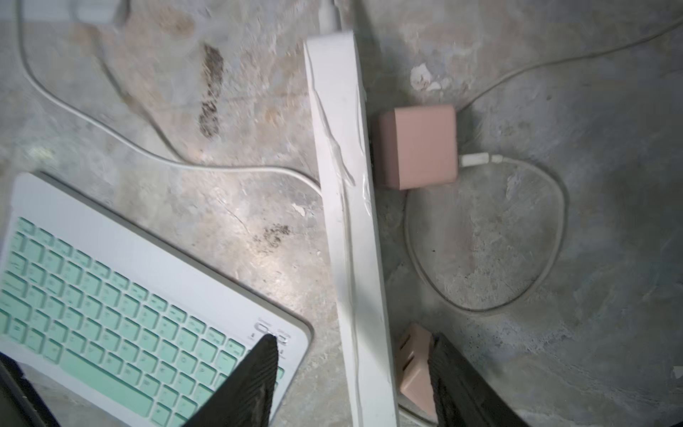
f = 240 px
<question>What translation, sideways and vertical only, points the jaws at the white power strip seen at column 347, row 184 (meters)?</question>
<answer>Left 0.001 m and up 0.042 m.</answer>
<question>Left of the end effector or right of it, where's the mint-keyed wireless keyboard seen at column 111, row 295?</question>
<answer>Left.</answer>
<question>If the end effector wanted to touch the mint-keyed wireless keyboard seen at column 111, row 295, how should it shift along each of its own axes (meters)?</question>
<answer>Left 0.192 m, down 0.055 m and forward 0.080 m.</answer>
